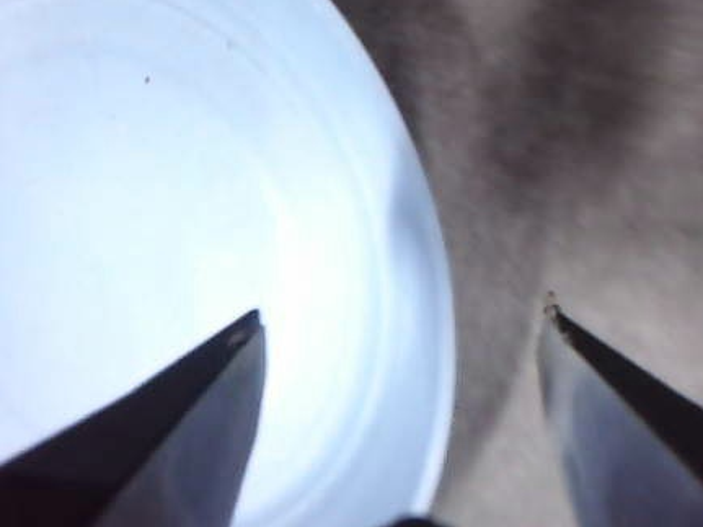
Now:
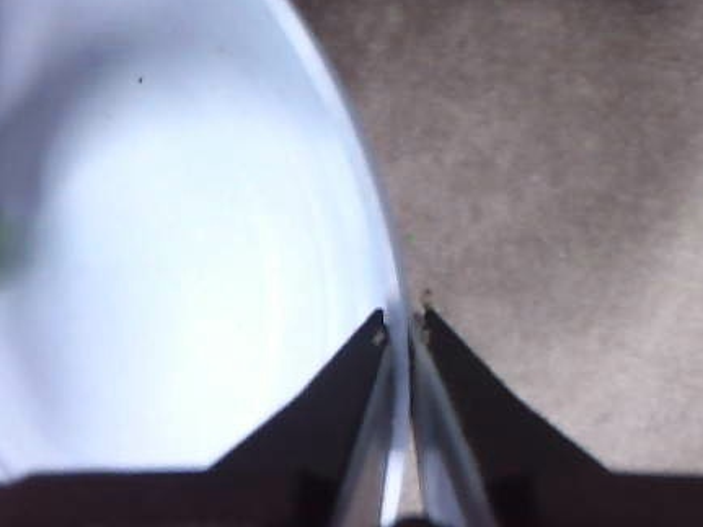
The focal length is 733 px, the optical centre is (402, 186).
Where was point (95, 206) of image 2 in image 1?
out of view
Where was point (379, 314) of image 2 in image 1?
on the gripper
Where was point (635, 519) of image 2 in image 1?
on the gripper
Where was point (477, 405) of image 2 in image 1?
on the gripper
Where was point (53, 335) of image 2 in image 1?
out of view
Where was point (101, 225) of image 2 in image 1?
out of view
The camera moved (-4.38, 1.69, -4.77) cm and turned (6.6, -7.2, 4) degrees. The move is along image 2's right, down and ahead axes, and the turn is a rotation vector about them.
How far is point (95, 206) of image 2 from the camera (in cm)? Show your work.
Match in image 1: out of view, so can't triangulate
Depth by eye ≈ 18.6 cm
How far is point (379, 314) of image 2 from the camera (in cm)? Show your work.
Match in image 1: it moves with the camera, so can't triangulate
Depth by eye ≈ 12.5 cm
